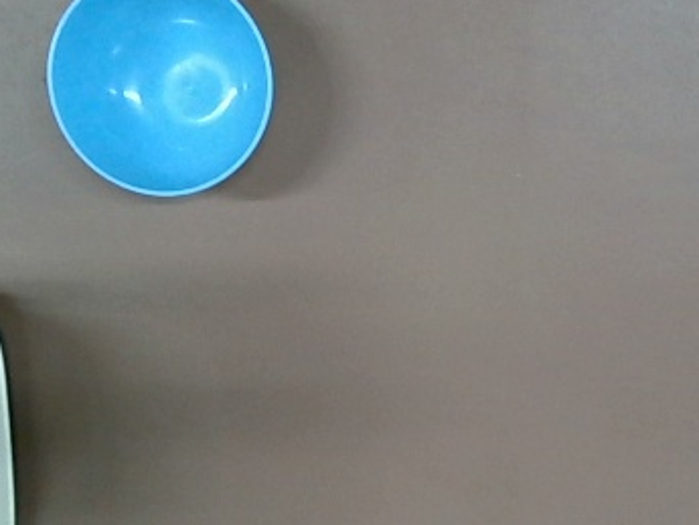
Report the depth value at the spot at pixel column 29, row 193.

56.5 cm

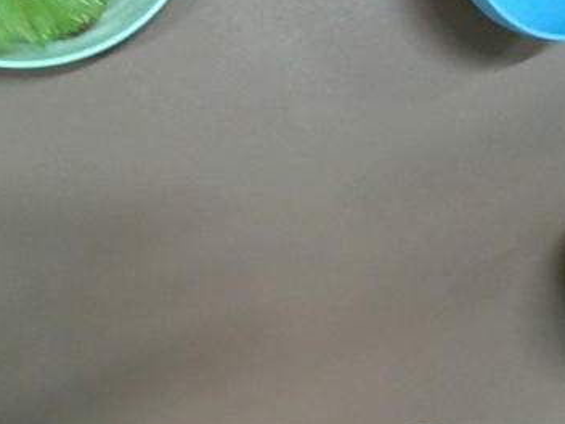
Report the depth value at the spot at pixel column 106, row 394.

38.9 cm

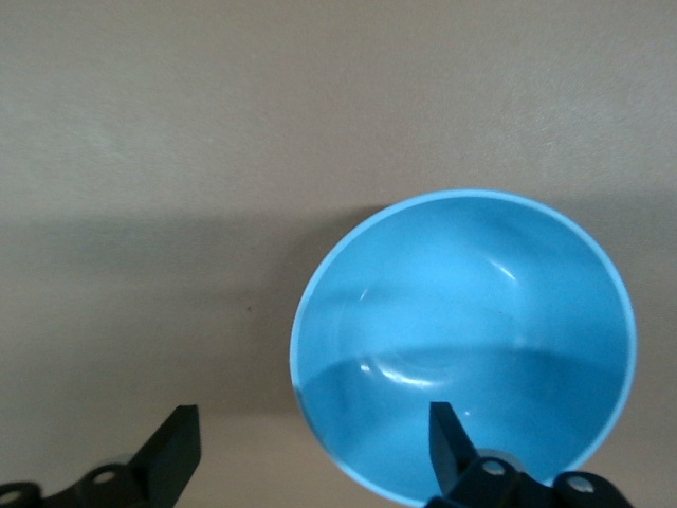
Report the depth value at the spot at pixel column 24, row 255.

22.3 cm

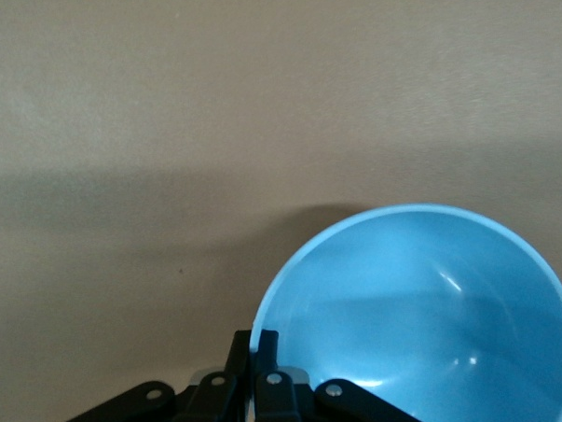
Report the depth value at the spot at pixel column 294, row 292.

17.0 cm

